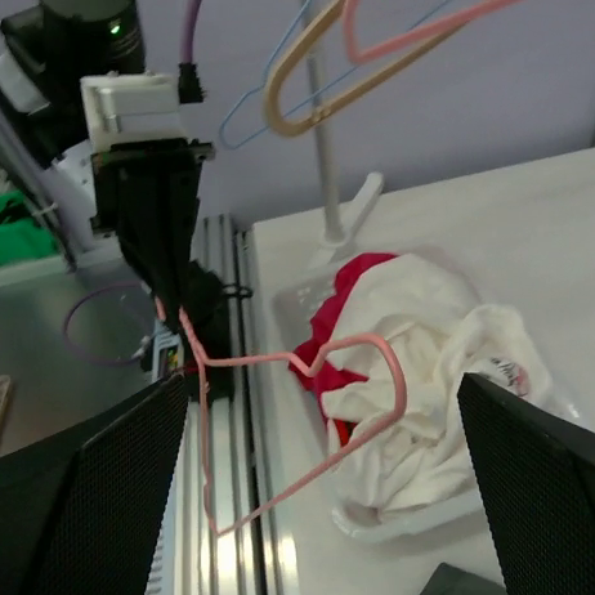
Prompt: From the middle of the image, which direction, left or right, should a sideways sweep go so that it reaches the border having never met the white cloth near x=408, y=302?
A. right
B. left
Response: B. left

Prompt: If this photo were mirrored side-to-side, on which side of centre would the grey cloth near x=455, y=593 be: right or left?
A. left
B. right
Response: A. left

